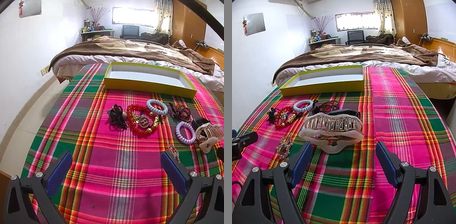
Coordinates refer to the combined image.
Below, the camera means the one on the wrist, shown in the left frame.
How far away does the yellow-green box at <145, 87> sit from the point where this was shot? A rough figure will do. 27 centimetres
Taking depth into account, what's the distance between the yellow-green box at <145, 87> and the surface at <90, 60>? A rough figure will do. 57 centimetres
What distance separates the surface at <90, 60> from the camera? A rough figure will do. 68 centimetres
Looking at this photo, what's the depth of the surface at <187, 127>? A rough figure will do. 18 centimetres
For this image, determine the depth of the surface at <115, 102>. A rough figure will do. 25 centimetres
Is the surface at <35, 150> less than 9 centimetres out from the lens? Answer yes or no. no
